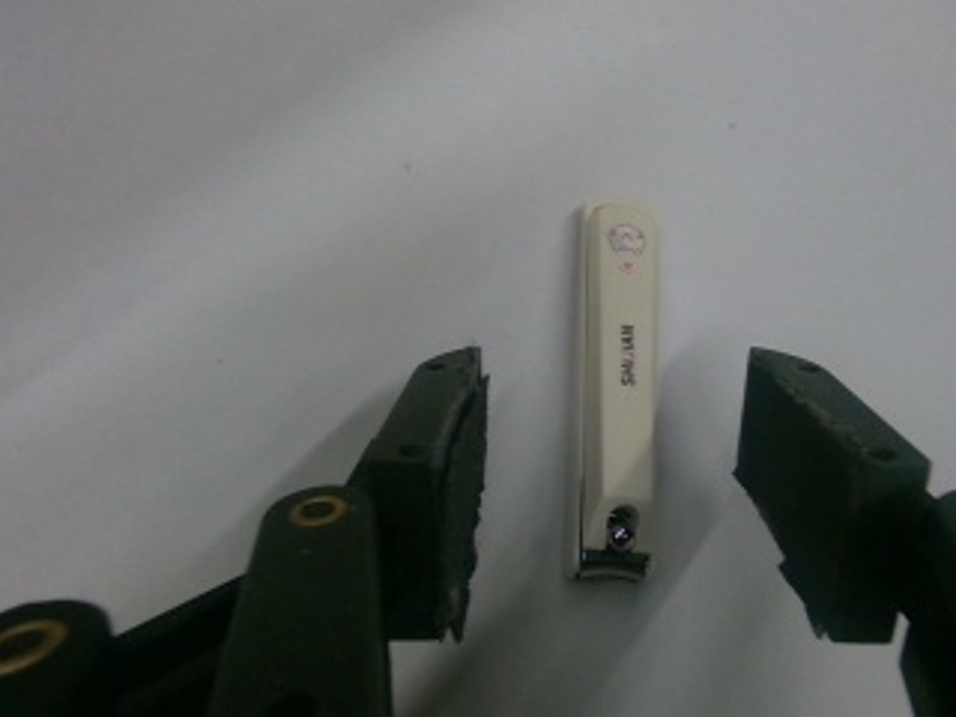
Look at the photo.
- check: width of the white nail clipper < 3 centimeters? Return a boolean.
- true
